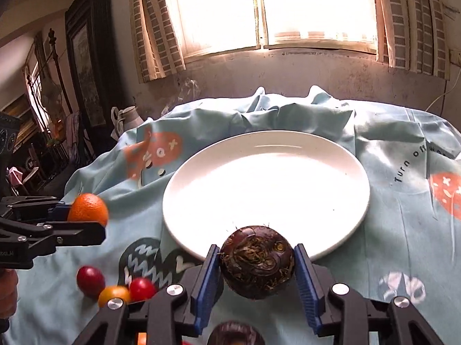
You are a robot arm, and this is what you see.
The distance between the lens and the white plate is 0.278 m.
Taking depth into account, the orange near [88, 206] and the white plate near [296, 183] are 0.239 m apart.
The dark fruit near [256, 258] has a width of 0.040 m.
